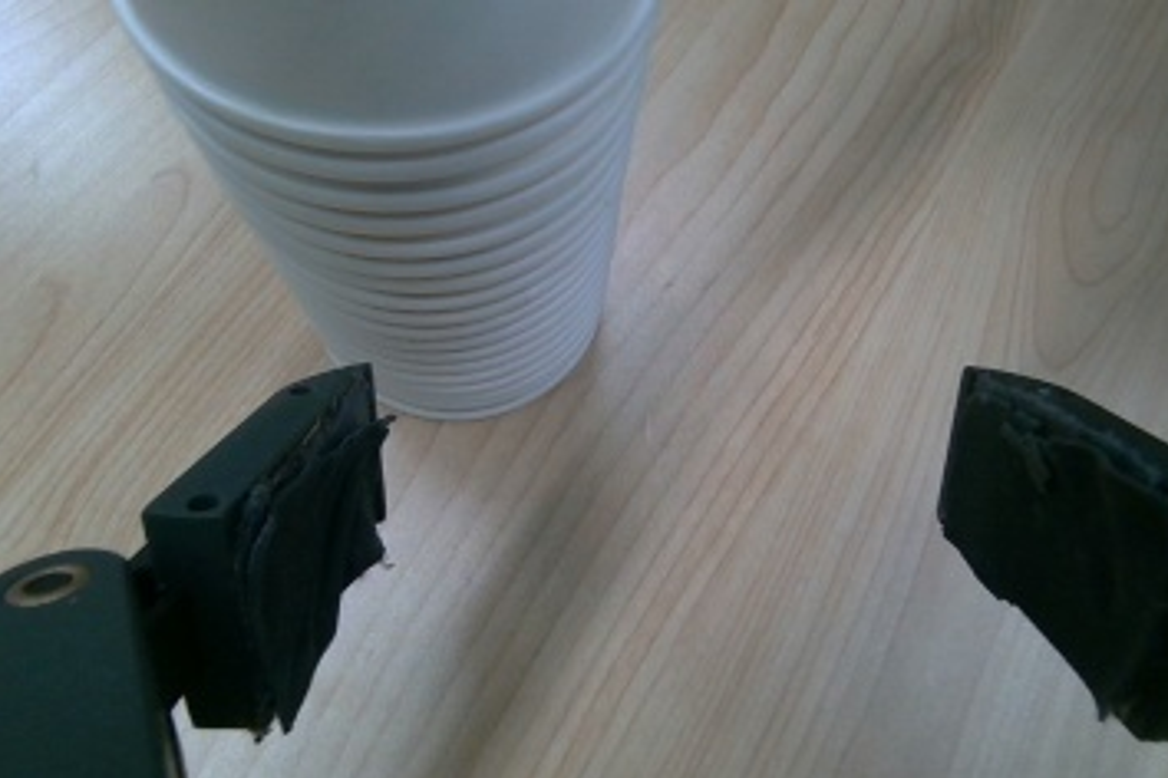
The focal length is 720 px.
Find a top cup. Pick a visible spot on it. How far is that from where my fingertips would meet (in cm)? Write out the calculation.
Where the fingertips would meet: at (655, 437), depth ≈ 11.2 cm
Top cup: at (344, 74), depth ≈ 7.5 cm
Forward = object depth − fingertip depth = 7.5 − 11.2 = -3.7 cm
Right of the fingertips ≈ -3.6 cm
Down from the fingertips ≈ -4.1 cm
Total distance = √(forward² + right² + down²) = √((-3.7)² + (-3.6)² + (-4.1)²) = 6.6 cm
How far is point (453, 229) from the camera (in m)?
0.100
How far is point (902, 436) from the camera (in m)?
0.175
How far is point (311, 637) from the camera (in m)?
0.080
